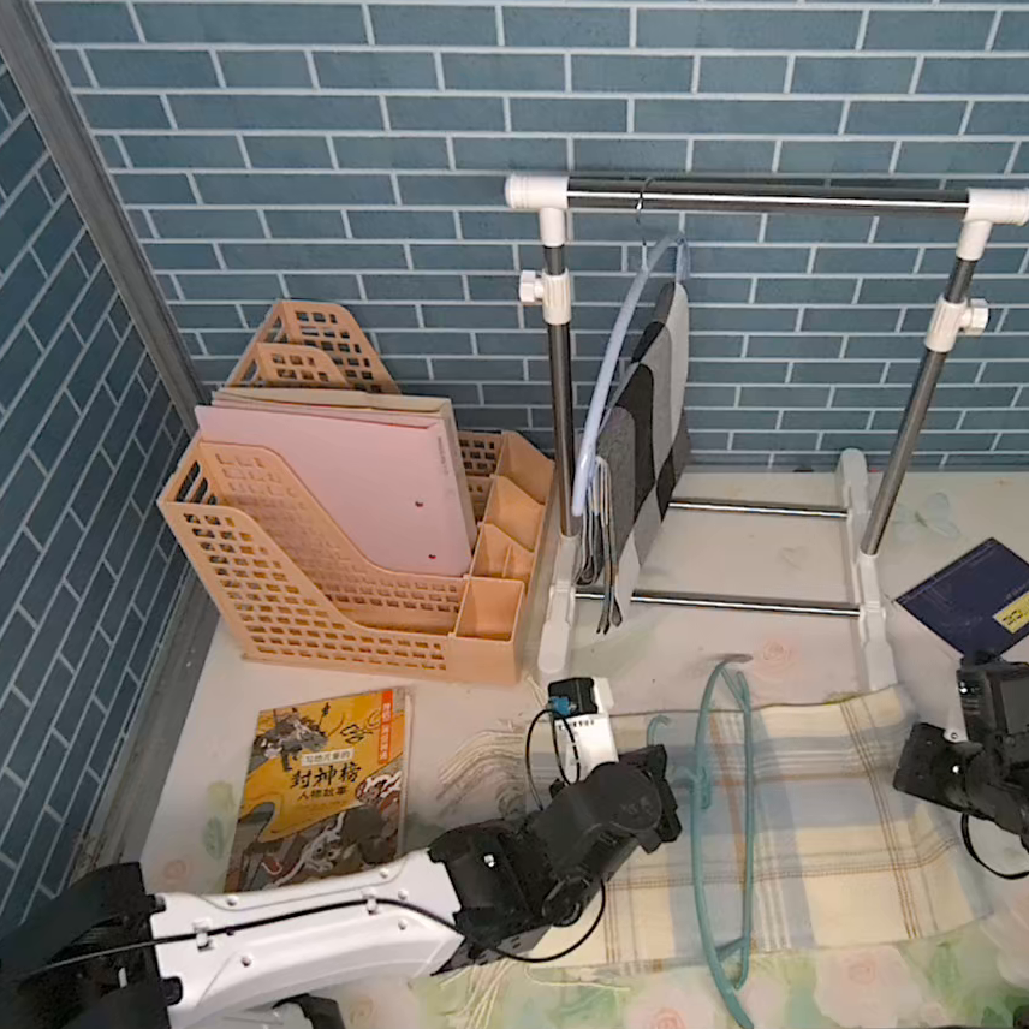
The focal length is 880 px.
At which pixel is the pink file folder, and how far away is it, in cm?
(392, 492), 92.3 cm
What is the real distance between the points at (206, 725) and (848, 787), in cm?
70.4
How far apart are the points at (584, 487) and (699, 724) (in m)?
0.30
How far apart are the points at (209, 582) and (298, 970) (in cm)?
53.8
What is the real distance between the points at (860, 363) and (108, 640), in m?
0.95
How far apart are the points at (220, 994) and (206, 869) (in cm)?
48.7
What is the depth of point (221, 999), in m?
0.45
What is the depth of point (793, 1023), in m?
0.80
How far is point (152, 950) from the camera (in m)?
0.44
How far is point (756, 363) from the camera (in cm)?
112.4
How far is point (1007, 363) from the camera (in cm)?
113.3
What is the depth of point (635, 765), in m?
0.70
